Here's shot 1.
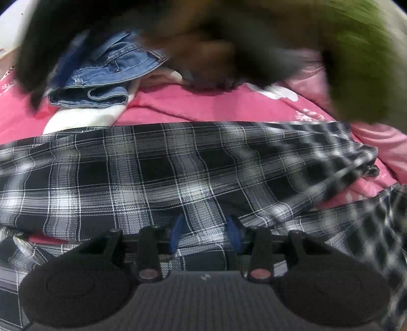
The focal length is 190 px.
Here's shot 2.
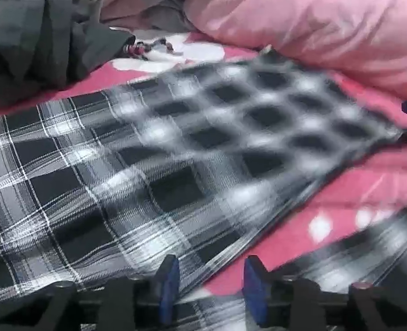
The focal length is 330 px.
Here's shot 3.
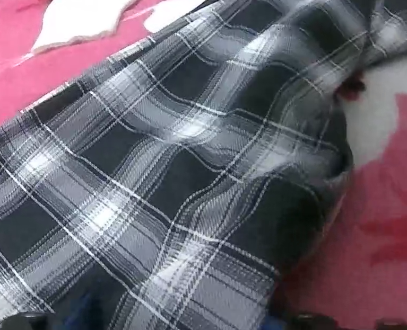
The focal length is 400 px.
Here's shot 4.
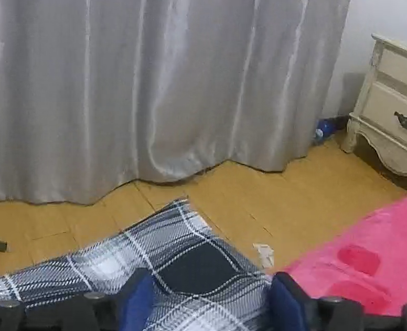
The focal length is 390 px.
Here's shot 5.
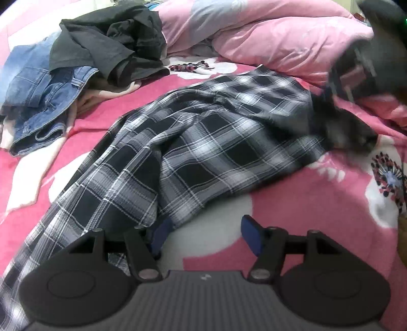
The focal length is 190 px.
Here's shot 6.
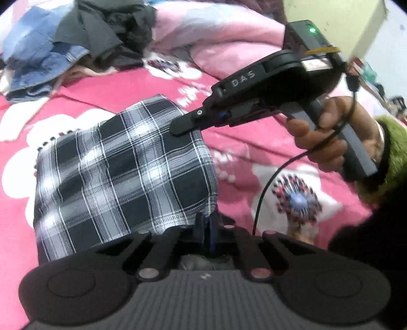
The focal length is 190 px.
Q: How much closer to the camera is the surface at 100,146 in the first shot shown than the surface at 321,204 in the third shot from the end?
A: 45.5 inches
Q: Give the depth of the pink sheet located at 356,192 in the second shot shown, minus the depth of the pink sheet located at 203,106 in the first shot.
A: -2.5 inches
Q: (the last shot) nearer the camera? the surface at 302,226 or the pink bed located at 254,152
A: the surface at 302,226
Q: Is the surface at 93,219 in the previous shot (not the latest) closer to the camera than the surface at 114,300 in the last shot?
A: no
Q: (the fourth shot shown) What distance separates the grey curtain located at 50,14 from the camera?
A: 35.0 inches
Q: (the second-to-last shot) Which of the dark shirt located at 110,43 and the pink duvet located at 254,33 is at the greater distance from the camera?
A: the pink duvet
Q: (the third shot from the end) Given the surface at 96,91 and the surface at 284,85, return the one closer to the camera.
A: the surface at 96,91
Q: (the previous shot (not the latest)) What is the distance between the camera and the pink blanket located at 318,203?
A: 6.7 inches
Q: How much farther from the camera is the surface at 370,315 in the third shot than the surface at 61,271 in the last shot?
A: 3.2 inches
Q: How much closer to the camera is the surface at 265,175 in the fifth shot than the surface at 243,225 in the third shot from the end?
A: 39.0 inches
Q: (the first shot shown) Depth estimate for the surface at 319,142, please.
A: 10.7 inches
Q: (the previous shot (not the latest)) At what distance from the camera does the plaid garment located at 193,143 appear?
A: 8.3 inches
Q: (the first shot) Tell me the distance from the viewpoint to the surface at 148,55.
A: 10.2 inches
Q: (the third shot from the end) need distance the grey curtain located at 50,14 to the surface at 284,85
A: 30.6 inches
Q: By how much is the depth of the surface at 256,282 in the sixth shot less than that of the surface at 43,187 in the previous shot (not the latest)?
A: 5.6 inches
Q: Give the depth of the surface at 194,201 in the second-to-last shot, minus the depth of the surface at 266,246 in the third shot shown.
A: 1.5 inches
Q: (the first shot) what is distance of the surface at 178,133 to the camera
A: 8.3 inches
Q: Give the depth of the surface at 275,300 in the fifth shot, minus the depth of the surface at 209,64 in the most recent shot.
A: -18.2 inches
